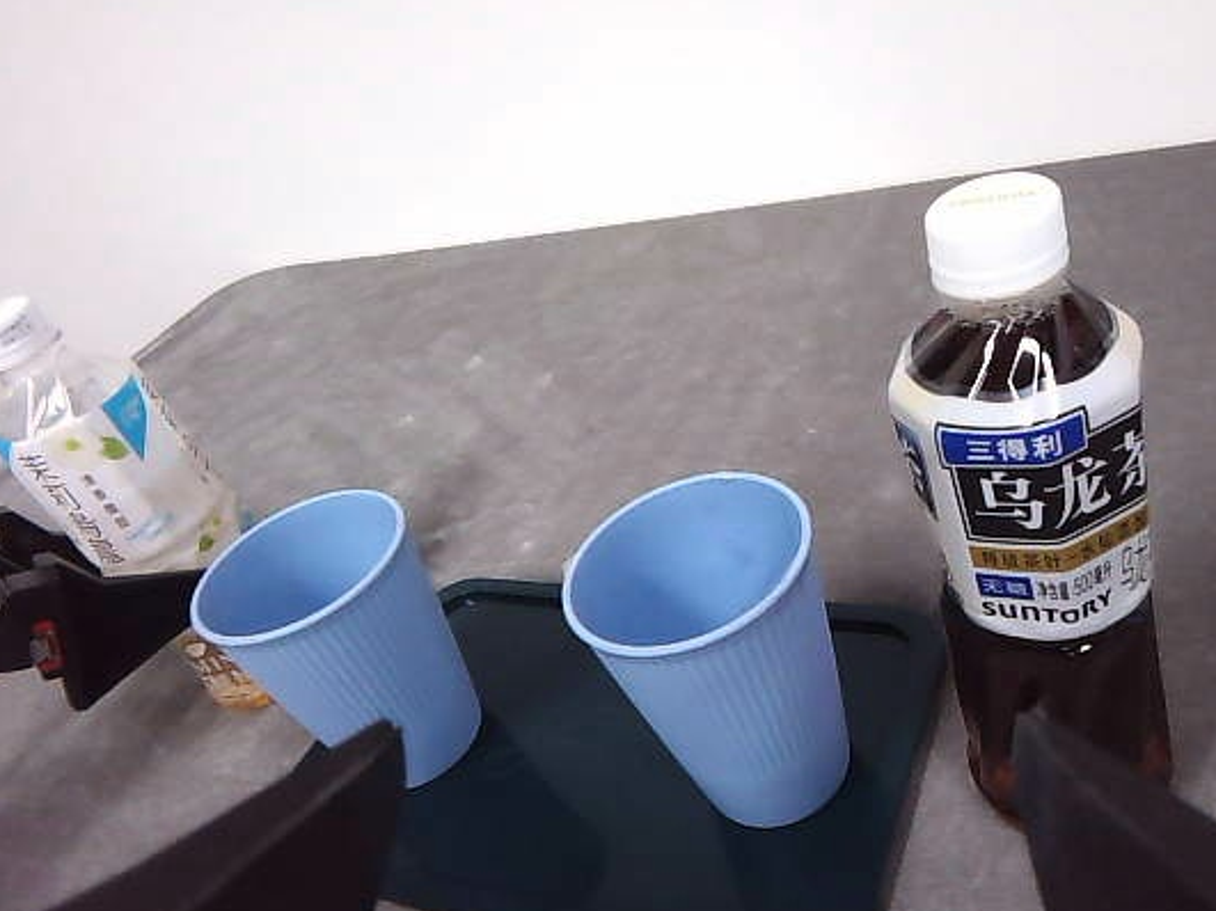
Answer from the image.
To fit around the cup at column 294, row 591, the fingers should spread 3 in.
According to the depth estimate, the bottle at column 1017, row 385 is 9 in from the camera.
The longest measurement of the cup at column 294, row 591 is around 5 in.
